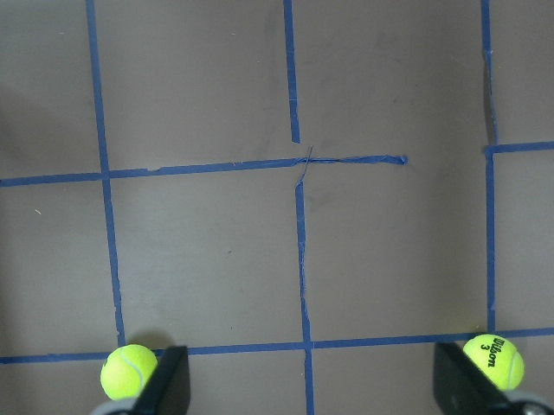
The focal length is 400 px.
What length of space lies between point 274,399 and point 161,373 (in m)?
0.453

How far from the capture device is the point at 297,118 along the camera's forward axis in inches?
19.49

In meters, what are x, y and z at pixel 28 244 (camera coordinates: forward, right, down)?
(0.518, -0.323, 0.045)

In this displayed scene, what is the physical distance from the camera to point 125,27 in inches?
19.28

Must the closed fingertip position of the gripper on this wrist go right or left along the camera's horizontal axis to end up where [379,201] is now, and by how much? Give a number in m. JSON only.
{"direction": "right", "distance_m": 0.115}

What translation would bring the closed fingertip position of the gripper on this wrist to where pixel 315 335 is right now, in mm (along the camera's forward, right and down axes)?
(359, 37, 105)

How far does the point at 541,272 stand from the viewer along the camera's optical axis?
1.659 ft

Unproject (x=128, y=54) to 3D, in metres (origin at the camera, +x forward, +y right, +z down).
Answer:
(0.493, -0.183, -0.190)

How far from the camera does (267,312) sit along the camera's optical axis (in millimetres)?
518

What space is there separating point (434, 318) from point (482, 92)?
287 millimetres

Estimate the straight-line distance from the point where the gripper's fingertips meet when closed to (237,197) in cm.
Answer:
35.8

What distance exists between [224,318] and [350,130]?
287 mm

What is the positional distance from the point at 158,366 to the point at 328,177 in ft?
1.297

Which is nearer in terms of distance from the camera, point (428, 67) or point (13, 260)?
point (428, 67)

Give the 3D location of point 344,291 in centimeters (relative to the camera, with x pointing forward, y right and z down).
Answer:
(51.4, 8.6, 10.6)

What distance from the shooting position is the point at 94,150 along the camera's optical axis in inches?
19.85

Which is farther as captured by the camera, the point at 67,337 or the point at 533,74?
the point at 67,337

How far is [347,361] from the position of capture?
0.522 m

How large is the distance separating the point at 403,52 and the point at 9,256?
22.09 inches

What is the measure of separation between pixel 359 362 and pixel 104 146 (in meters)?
0.428

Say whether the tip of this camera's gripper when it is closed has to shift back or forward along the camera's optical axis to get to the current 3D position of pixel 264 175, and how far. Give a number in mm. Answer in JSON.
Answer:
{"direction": "forward", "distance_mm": 342}

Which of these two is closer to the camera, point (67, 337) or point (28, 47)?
point (28, 47)

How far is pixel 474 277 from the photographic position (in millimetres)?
508

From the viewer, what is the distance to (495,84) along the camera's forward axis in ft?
1.594

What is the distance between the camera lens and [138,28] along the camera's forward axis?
0.490 meters
